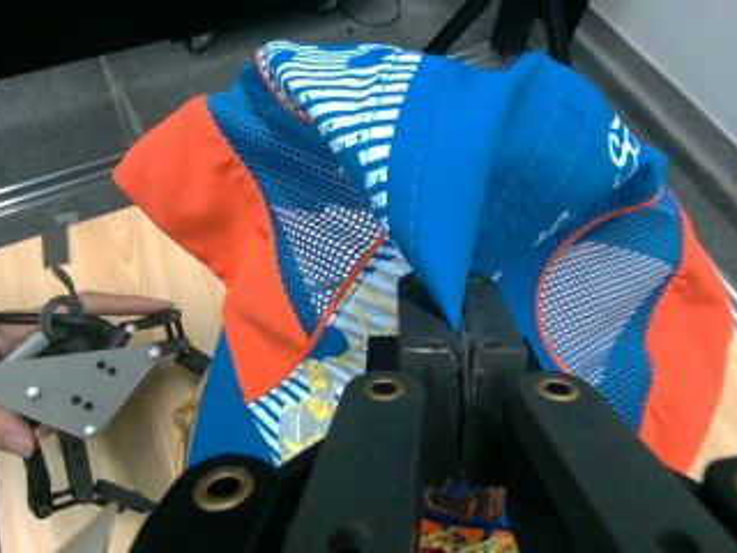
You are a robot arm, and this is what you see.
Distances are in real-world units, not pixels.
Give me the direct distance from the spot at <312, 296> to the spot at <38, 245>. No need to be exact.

They're about 437 mm apart.

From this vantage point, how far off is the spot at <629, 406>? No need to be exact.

Somewhere near 123 mm.

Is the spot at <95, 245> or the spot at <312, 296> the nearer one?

Going with the spot at <312, 296>.

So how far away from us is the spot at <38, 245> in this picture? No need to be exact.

Looks like 468 mm.

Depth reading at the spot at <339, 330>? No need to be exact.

Depth: 132 mm.

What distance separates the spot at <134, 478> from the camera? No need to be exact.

About 373 mm.

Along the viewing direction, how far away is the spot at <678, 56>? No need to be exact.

Its depth is about 1328 mm.

